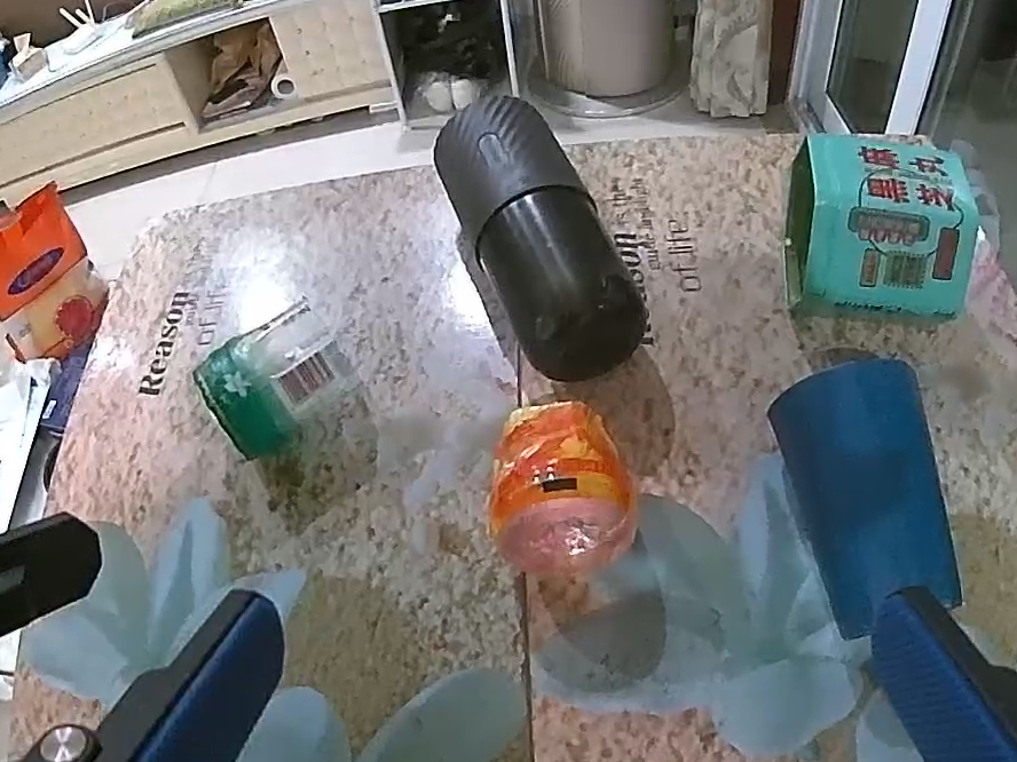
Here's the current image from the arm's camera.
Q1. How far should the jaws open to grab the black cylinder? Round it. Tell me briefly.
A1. I'd put it at 7 cm.

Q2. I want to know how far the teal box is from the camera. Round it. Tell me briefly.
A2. 31 cm or so.

